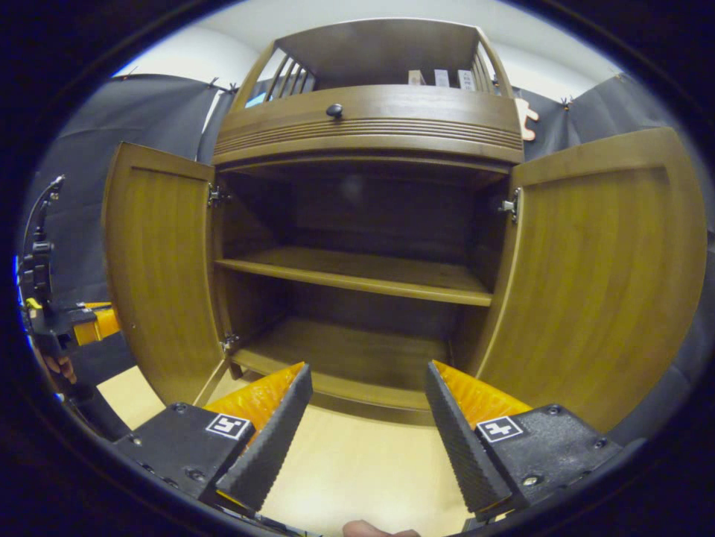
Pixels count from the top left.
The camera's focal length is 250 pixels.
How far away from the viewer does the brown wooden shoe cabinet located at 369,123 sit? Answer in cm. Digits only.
31.3
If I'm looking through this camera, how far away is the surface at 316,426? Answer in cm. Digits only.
45.0
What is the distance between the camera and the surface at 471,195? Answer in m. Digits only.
0.596
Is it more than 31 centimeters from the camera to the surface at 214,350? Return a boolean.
true
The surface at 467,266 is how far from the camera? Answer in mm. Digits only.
588
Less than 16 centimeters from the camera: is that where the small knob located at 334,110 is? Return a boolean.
false
